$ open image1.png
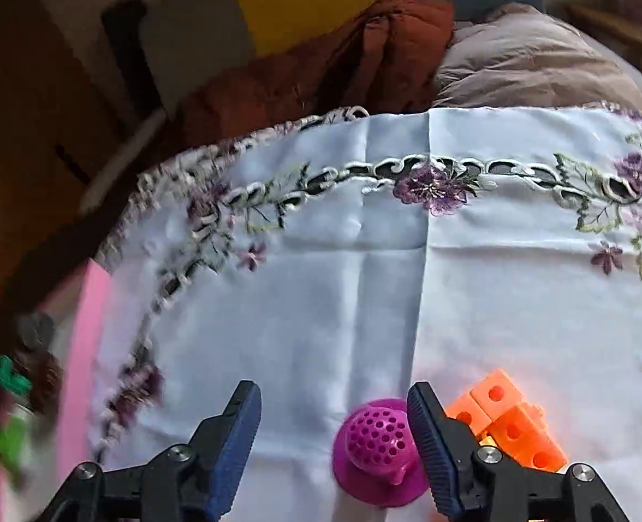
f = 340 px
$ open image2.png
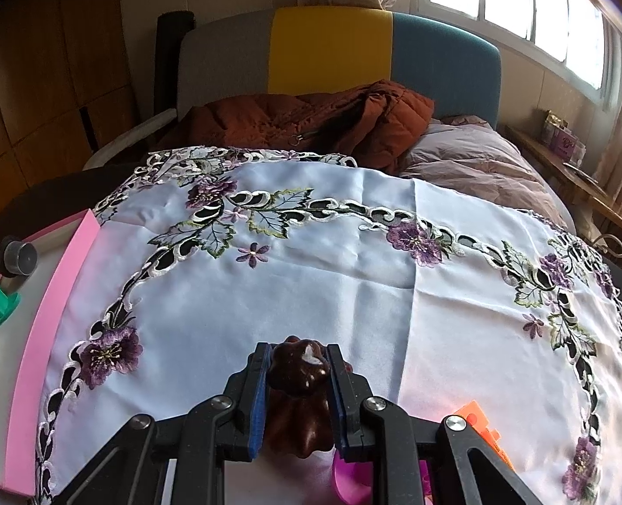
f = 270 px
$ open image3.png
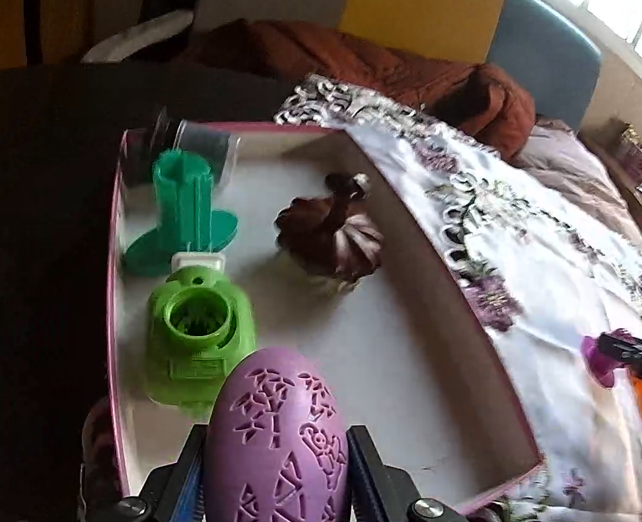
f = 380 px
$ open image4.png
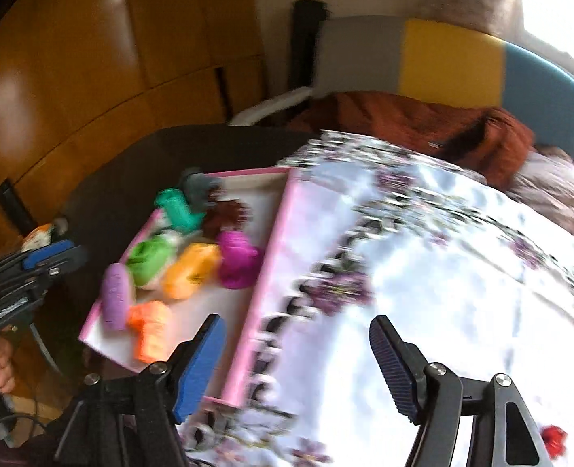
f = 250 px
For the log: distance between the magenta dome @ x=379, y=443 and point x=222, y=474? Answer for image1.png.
Estimated: 2.7 inches.
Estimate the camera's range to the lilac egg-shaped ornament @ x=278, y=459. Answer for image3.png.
Around 3.3 inches.
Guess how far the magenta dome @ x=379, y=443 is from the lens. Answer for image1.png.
Estimated at 4.5 inches.
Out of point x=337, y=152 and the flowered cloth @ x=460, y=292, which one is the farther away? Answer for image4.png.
Point x=337, y=152, by depth.
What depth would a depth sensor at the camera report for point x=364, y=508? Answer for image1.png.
Around 5.0 inches.
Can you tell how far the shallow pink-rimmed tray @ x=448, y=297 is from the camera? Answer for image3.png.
Roughly 8.9 inches from the viewpoint.
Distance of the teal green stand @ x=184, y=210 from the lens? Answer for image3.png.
7.7 inches or so.
